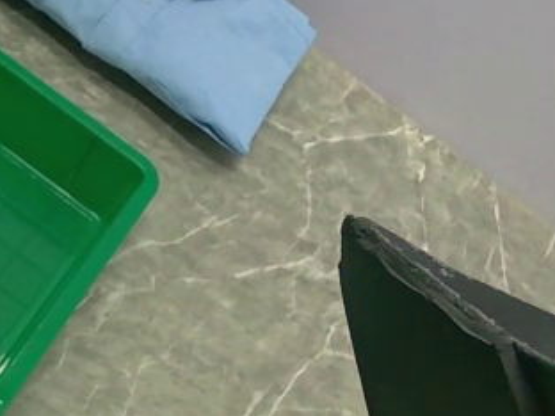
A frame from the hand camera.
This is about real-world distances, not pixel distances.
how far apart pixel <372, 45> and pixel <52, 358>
49.2cm
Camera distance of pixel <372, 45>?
74.7cm
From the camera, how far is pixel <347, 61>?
76.6cm
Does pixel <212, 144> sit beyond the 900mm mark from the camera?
No
